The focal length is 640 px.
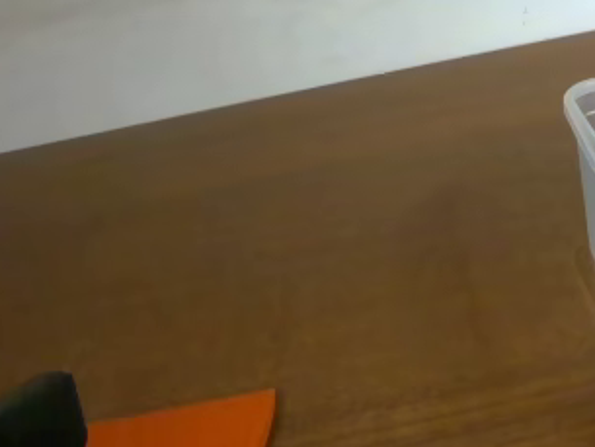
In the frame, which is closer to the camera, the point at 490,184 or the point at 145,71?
the point at 490,184

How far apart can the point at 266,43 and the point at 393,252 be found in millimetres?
292

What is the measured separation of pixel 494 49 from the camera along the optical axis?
580 millimetres

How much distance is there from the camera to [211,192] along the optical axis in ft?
1.649

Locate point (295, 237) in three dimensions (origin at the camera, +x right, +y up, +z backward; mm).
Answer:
(0, -8, -425)

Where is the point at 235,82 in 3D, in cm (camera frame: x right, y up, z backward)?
(-5.8, 13.6, -61.6)

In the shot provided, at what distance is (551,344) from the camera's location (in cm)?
29.7

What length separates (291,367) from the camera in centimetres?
33.5

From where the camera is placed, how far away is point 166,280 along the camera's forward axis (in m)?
0.426

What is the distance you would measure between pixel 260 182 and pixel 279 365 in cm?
18.9

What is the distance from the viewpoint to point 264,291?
1.278 ft

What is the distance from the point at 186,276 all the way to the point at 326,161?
14.3 cm

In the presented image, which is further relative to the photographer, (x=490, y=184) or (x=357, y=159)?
(x=357, y=159)

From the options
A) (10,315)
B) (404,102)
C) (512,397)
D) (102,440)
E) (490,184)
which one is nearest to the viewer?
(512,397)

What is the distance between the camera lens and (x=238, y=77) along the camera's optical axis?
61.2 centimetres

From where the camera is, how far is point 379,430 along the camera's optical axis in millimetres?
289

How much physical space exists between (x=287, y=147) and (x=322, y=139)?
0.098 feet

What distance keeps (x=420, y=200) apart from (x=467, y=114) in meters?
0.116

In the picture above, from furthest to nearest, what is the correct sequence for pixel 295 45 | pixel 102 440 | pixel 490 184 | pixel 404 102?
pixel 295 45
pixel 404 102
pixel 490 184
pixel 102 440

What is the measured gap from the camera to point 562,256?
1.112ft

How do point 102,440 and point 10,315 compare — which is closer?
point 102,440

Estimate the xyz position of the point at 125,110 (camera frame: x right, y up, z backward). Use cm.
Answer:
(-16.5, 11.2, -64.0)

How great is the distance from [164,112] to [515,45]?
1.142 ft
